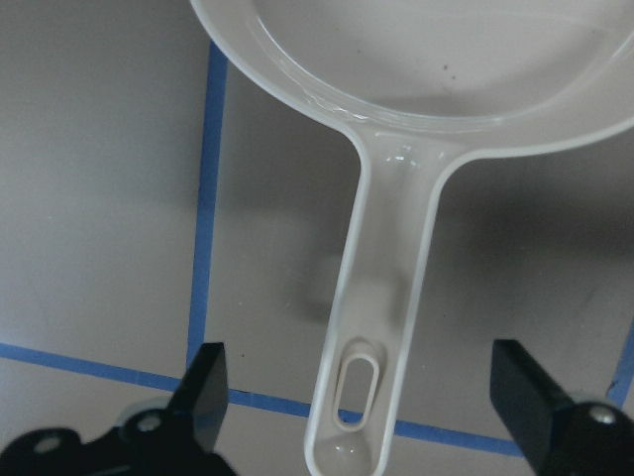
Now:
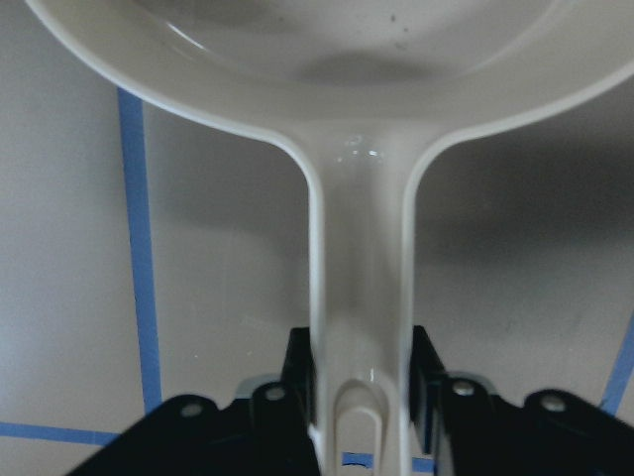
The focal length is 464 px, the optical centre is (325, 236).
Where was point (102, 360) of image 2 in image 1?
[157, 300]
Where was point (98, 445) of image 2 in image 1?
[141, 385]
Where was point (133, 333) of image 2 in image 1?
[188, 277]
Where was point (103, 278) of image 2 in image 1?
[170, 223]
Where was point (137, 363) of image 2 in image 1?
[187, 306]
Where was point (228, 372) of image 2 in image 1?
[267, 321]
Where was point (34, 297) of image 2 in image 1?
[109, 236]
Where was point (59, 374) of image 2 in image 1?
[118, 311]
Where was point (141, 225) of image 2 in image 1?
[209, 178]
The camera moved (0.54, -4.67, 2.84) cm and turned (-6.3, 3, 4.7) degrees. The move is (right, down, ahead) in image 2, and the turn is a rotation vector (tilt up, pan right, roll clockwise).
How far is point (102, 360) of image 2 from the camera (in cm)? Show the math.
Same point in image 1: (157, 300)
Lens distortion: small
Corrected for the turn = (157, 300) rotated by (6.3, -3, -4.7) degrees = (135, 264)
Parallax in y = 264 - 360 = -96 px
Pixels from centre = 264 - 236 = 28 px
Depth = (focal length * move down - pixels from centre * move ahead) / parallax = (464 * (-4.67) - 28 * 2.84) / (-96) = (-2166.88 - 79.52) / (-96) = -2246.4 / (-96) = 23.4 cm
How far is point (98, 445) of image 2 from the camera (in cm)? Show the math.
Same point in image 1: (141, 385)
Lens distortion: small
Corrected for the turn = (141, 385) rotated by (6.3, -3, -4.7) degrees = (129, 348)
Parallax in y = 348 - 445 = -97 px
Pixels from centre = 348 - 236 = 112 px
Depth = (focal length * move down - pixels from centre * move ahead) / parallax = (464 * (-4.67) - 112 * 2.84) / (-97) = (-2166.88 - 318.08) / (-97) = -2484.96 / (-97) = 25.6 cm
